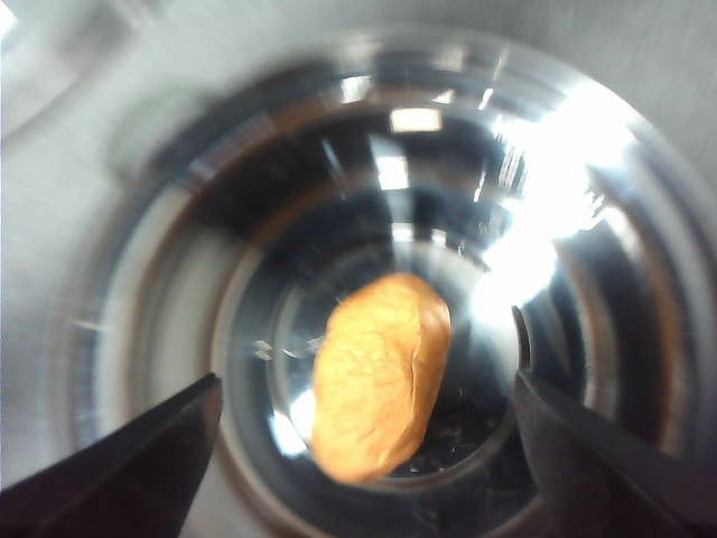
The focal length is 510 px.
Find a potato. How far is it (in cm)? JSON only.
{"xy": [379, 367], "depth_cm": 19.3}
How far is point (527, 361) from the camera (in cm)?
25.0
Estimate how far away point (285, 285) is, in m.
0.27
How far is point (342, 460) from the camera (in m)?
0.19
